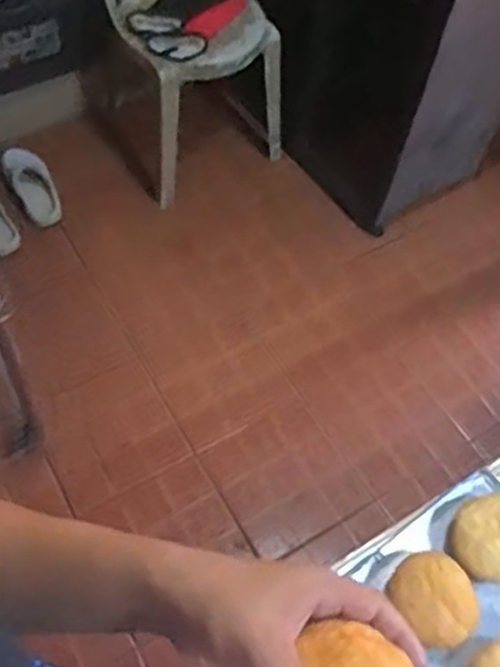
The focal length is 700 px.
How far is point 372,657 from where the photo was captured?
15.80 inches

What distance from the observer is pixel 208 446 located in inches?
65.67

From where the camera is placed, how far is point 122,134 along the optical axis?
6.961ft

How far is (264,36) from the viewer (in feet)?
5.734

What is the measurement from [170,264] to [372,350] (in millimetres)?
584

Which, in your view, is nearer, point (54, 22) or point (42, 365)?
point (42, 365)

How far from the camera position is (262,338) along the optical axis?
1.812m

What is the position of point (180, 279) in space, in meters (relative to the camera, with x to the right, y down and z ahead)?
(-0.186, -0.146, 1.868)

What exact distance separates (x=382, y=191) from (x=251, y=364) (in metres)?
0.574

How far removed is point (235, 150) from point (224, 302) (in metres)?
0.576

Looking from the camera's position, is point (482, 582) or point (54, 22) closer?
point (482, 582)

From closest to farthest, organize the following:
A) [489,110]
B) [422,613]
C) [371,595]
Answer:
[371,595], [422,613], [489,110]

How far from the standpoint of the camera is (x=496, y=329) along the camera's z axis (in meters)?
1.855

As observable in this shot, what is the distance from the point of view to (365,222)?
6.527ft

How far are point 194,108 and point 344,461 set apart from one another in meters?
1.193

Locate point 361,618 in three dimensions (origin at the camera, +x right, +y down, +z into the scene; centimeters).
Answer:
(6.8, 17.3, 43.1)

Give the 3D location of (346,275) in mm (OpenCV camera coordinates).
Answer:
(265, -159, 1922)

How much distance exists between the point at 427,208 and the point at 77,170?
1015mm

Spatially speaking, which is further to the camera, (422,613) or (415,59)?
(415,59)

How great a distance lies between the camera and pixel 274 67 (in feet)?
6.055

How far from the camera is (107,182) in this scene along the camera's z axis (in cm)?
202.6

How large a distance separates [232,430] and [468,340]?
0.656 m

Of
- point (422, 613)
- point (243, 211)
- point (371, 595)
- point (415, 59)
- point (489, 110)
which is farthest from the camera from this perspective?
point (243, 211)
